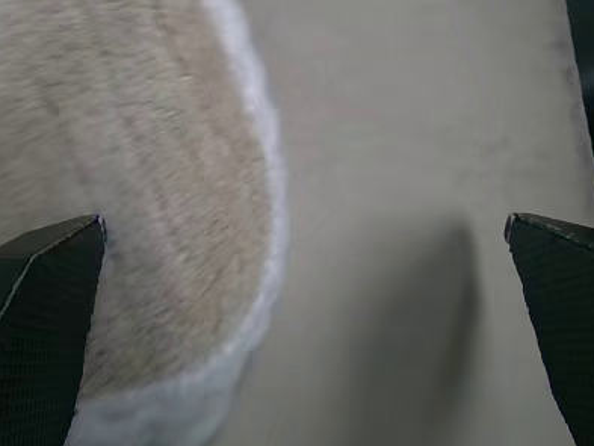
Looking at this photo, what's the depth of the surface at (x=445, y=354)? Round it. Around 11 centimetres
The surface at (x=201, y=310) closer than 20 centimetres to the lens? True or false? True
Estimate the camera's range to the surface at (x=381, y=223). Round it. Around 11 centimetres
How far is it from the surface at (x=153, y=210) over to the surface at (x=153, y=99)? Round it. Around 2 centimetres
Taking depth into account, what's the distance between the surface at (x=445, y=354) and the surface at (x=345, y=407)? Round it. Around 2 centimetres
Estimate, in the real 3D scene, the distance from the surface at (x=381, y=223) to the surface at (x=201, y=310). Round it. Around 4 centimetres
